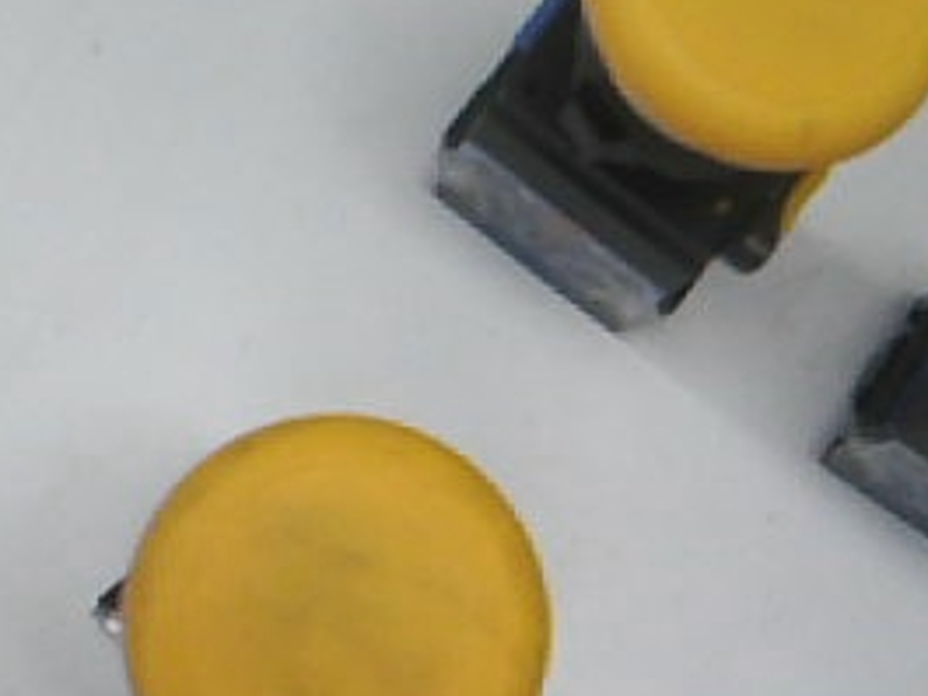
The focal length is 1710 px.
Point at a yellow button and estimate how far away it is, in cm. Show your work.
Position in the image: (337, 613)
Edges: (124, 629), (548, 629)
Span in pixels = 548 - 124 = 424 px
Actual span ≈ 3.7 cm
Depth = focal length * actual span / span in pixels = 1710 * 3.7 / 424 = 14.9 cm
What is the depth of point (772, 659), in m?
0.235
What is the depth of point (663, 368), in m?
0.237
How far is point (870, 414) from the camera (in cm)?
22.6
